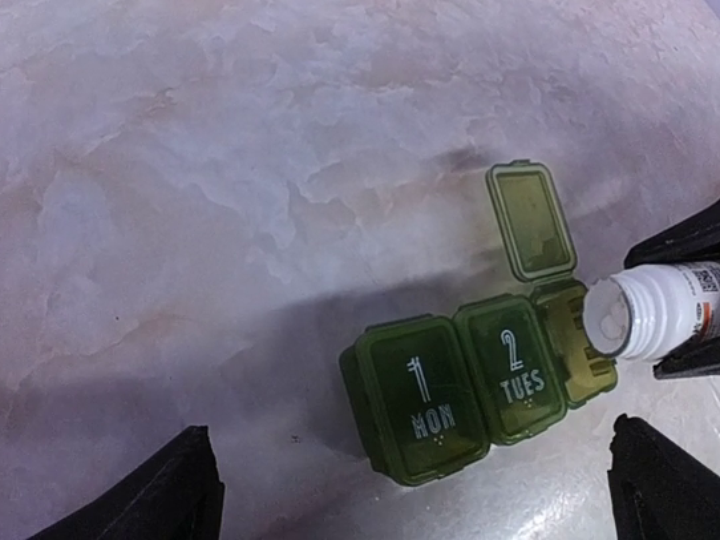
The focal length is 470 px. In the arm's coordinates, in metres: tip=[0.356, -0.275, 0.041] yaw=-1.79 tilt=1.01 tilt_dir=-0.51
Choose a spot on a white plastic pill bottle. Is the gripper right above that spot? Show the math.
White plastic pill bottle: at (643, 310)
Spot straight below the gripper: (396, 454)
Offset right in the picture ≈ 0.069 m
Offset up in the picture ≈ 0.035 m
Picture right, in the arm's axes = (cos(yaw), sin(yaw)) = (cos(-1.79), sin(-1.79)) = (-0.217, -0.976)
Picture up, in the arm's axes = (-sin(yaw), cos(yaw)) = (0.976, -0.217)
Move = offset right × picture right + offset up × picture up = 0.069 × (-0.217, -0.976) + 0.035 × (0.976, -0.217) = (0.019, -0.075) m
Goal = tip + move = (0.356, -0.275) + (0.019, -0.075) = (0.375, -0.350) m
Distance to move = √(0.019² + (-0.075)²) = 0.077 m
Lined up (within 0.02 m)? 0.077 ≥ 0.02, so no
